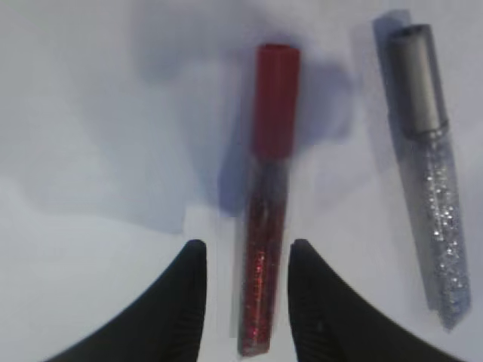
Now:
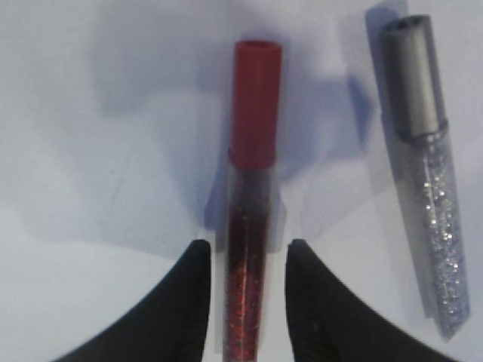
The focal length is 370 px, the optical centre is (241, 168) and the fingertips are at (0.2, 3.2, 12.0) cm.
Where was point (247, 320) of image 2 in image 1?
[263, 303]
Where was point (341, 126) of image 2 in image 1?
[351, 121]
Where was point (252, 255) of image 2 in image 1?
[269, 241]
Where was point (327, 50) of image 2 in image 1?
[339, 53]
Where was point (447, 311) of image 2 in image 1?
[448, 301]
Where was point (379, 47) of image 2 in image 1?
[386, 53]
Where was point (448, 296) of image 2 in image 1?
[450, 287]
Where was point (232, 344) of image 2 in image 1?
[249, 325]
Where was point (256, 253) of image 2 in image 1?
[273, 238]
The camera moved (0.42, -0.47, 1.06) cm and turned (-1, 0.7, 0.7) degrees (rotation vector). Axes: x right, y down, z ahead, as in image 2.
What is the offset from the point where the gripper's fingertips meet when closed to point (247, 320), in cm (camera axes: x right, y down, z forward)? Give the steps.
In image 1: (263, 303)
Lens distortion: small
Corrected for the turn = (263, 303) rotated by (1, -0.7, -0.7) degrees = (260, 295)
Shift in y = 295 - 320 = -25 px
Pixels from centre = 295 - 168 = 127 px
Depth = (focal length * move down - pixels from centre * move ahead) / shift = (370 * (-0.47) - 127 * 1.06) / (-25) = (-173.9 - 134.62) / (-25) = -308.52 / (-25) = 12.3 cm
Right of the camera = (x - centre x) * depth / focal length = (247 - 241) * 12.3 / 370 = 0.2 cm
Down from the camera = (y - centre y) * depth / focal length = (320 - 168) * 12.3 / 370 = 5.1 cm
From the fingertips = (right, down, depth) - fingertips = (0.2, 5.1, 12.3) - (0.2, 3.2, 12.0) = (0.0, 1.9, 0.3) cm
Between the fingers? no
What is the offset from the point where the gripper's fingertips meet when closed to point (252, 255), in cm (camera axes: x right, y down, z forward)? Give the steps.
In image 1: (269, 241)
Lens distortion: small
Corrected for the turn = (269, 241) rotated by (1, -0.7, -0.7) degrees = (265, 234)
Shift in y = 234 - 255 = -21 px
Pixels from centre = 234 - 168 = 66 px
Depth = (focal length * move down - pixels from centre * move ahead) / shift = (370 * (-0.47) - 66 * 1.06) / (-21) = (-173.9 - 69.96) / (-21) = -243.86 / (-21) = 11.6 cm
Right of the camera = (x - centre x) * depth / focal length = (252 - 241) * 11.6 / 370 = 0.3 cm
Down from the camera = (y - centre y) * depth / focal length = (255 - 168) * 11.6 / 370 = 2.7 cm
From the fingertips = (right, down, depth) - fingertips = (0.3, 2.7, 11.6) - (0.2, 3.2, 12.0) = (0.1, -0.5, -0.4) cm
Between the fingers? yes
